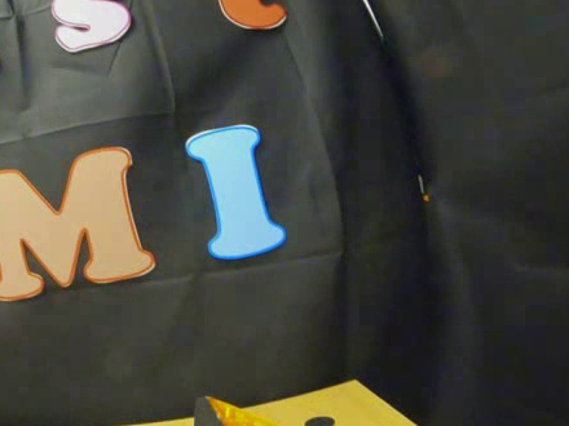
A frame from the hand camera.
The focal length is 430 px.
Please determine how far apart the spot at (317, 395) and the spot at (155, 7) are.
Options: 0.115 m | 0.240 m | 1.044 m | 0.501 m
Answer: 1.044 m
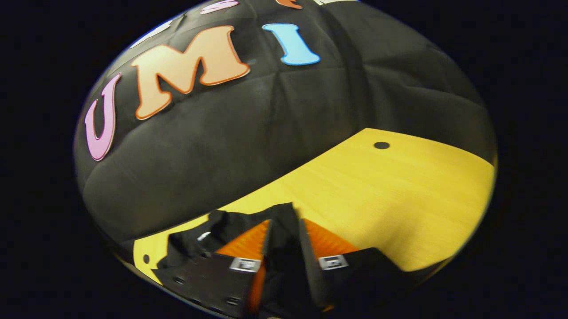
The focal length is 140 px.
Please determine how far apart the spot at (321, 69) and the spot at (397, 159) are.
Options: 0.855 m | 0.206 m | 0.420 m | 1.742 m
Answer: 0.420 m
